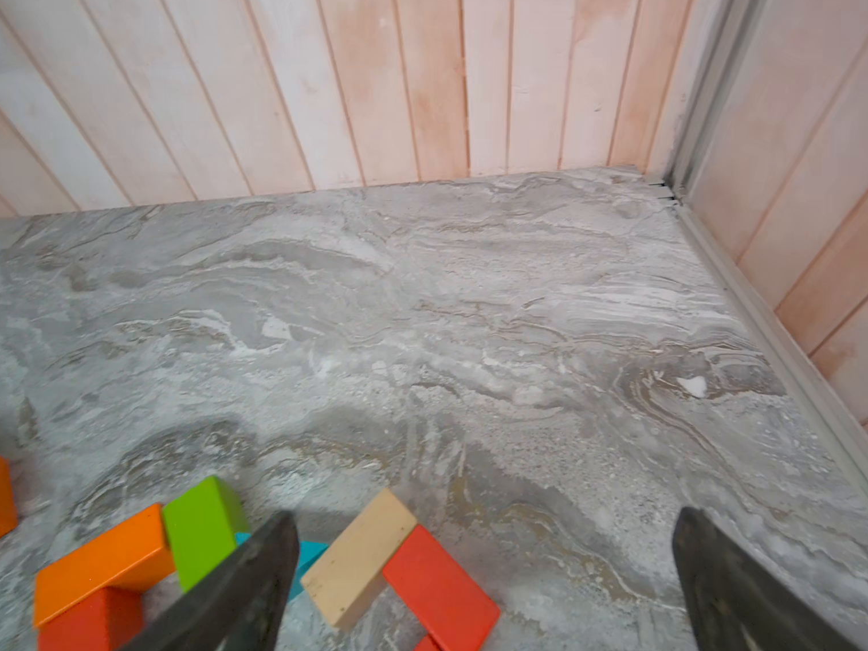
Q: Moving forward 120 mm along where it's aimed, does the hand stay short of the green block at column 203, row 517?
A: No
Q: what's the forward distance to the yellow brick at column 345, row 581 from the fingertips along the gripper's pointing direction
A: 60 mm
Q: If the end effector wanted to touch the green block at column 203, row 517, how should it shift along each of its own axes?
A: 167 mm to the left / 111 mm down / 87 mm forward
